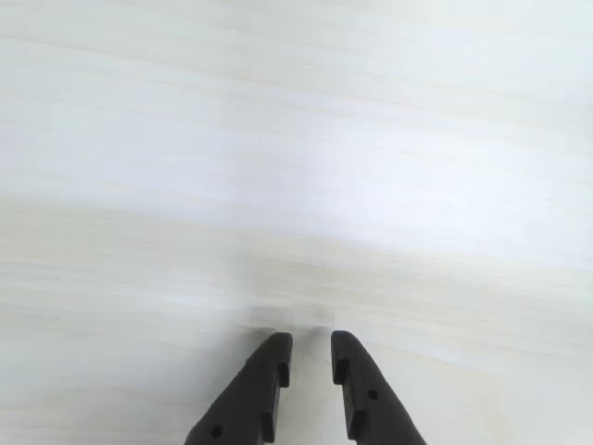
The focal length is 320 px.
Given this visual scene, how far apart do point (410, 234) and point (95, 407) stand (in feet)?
0.48

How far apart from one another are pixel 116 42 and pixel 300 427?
174 millimetres

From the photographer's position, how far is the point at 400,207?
13.3cm

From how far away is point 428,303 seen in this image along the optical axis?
134 millimetres

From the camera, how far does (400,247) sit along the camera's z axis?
0.13 meters

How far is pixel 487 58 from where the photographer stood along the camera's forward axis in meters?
0.13

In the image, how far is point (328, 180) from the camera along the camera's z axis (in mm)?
132

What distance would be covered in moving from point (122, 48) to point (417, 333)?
0.17 metres

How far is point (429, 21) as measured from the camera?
134mm

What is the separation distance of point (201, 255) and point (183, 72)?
0.07 meters

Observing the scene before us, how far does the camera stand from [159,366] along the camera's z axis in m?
0.13

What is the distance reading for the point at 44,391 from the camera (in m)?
0.13

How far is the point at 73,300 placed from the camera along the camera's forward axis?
13.0 centimetres

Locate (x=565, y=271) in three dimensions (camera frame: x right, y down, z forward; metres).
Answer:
(0.126, 0.012, 0.136)

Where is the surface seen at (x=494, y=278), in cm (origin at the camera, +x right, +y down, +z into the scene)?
(9.4, 1.5, 13.5)

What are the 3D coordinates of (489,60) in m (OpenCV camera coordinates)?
(0.092, -0.077, 0.134)

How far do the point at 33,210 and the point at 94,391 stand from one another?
76 millimetres

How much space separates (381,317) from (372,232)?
0.117ft
